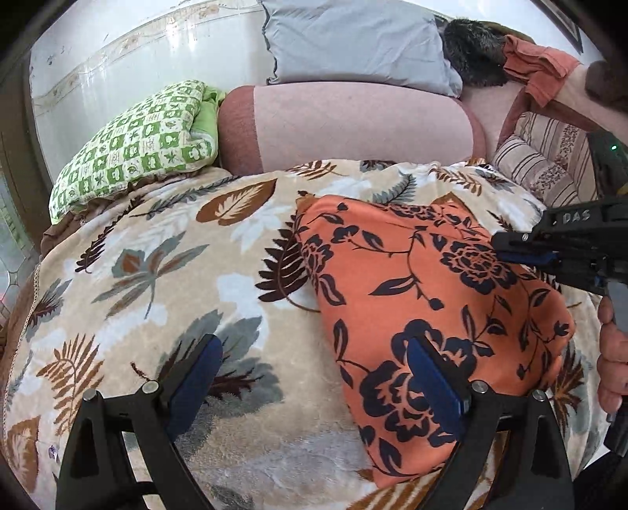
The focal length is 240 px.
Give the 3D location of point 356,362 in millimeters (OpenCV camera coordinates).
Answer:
(28, 60, 148)

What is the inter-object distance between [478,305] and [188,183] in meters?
0.518

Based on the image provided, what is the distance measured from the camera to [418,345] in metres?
0.099

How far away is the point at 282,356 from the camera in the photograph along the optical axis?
0.643ft

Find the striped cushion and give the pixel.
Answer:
(549, 153)

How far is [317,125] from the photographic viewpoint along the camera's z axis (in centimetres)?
48.2

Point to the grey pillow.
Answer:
[353,39]

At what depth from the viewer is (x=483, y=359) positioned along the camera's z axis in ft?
0.414

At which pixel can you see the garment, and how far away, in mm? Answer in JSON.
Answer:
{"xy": [424, 283], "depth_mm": 173}

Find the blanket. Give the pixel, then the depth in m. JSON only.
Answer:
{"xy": [165, 283], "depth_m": 0.255}

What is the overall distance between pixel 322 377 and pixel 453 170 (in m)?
0.583

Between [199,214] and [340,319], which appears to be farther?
[199,214]

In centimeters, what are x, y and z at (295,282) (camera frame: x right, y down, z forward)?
(-1.9, 1.4, 25.7)

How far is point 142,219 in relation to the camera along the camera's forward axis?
0.355 meters

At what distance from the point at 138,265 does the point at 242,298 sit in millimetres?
184

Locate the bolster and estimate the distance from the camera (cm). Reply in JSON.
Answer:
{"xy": [353, 122], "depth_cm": 48.8}

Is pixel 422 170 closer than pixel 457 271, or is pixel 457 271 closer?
pixel 457 271

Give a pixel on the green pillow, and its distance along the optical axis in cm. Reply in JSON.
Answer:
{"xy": [137, 141], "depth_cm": 34.9}

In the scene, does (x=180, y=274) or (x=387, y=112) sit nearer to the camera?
(x=180, y=274)

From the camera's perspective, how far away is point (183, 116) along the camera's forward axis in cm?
37.9

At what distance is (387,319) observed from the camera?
0.155 metres

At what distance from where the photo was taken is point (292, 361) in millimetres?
192

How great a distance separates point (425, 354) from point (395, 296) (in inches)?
3.05
